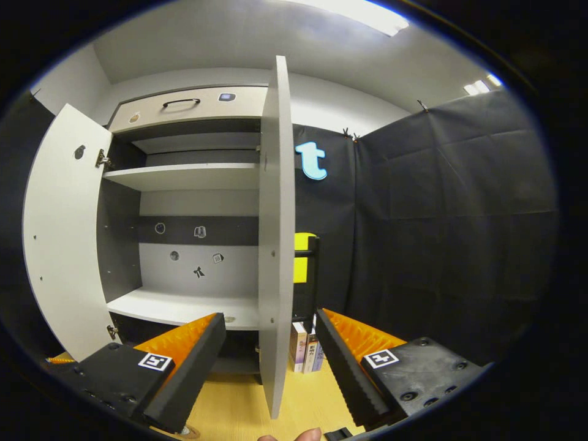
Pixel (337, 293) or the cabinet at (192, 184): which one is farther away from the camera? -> Pixel (337, 293), it's more distant.
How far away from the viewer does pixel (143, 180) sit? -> It's about 45.8 centimetres away.
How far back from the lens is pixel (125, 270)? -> Depth: 46.5 centimetres.
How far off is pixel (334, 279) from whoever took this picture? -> Pixel (334, 279) sits about 114.6 centimetres away.
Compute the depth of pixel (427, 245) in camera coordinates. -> I'd say 78.2 centimetres.
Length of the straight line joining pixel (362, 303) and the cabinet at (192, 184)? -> The distance is about 115.1 centimetres.
